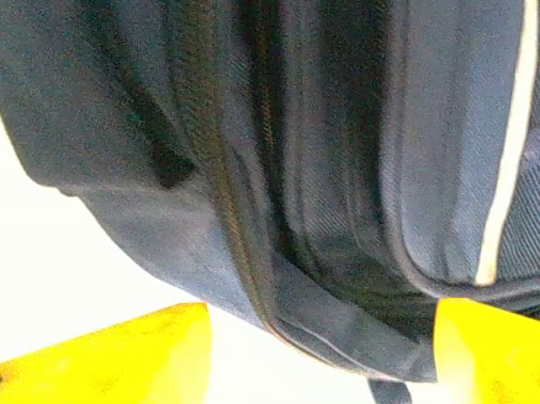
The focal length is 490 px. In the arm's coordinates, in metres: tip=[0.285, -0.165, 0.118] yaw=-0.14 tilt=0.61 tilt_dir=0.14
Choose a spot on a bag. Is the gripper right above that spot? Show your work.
Bag: pixel (350, 89)
Where the gripper would land: (272, 282)
Offset right in the image ≈ 0.035 m
Offset up in the image ≈ 0.037 m
Image right, in the arm's axes = (cos(yaw), sin(yaw)) = (cos(-0.14), sin(-0.14)) = (0.990, -0.140)
Image up, in the arm's axes = (-sin(yaw), cos(yaw)) = (0.140, 0.990)
Move = offset right × image right + offset up × image up = 0.035 × (0.990, -0.140) + 0.037 × (0.140, 0.990) = (0.040, 0.032) m
Goal = tip + move = (0.285, -0.165) + (0.040, 0.032) = (0.325, -0.133) m
Distance to move = √(0.040² + 0.032²) = 0.051 m
Lined up (within 0.02 m)? 0.051 ≥ 0.02, so no
